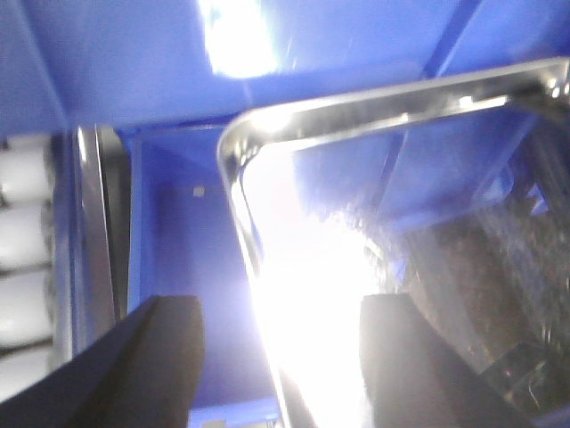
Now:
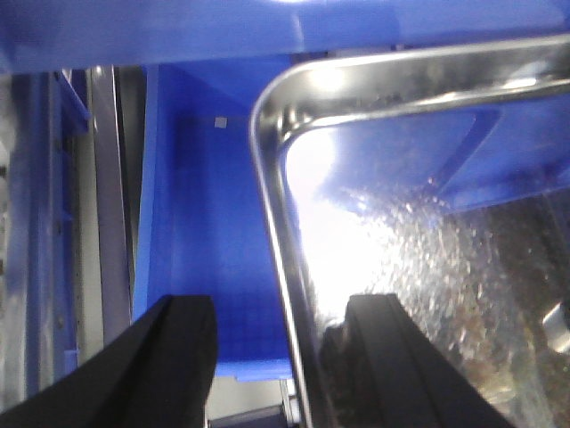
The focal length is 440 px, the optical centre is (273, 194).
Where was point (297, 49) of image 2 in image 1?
[248, 106]
